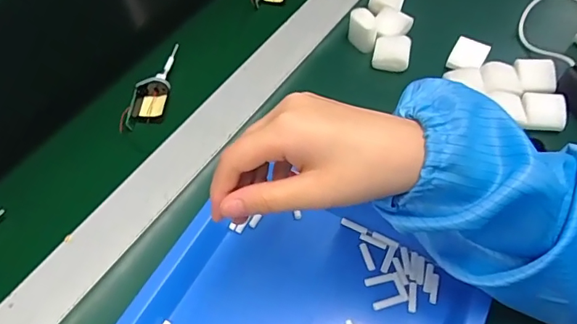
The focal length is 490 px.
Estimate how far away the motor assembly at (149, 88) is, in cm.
49.8
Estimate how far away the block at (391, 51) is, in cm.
50.7
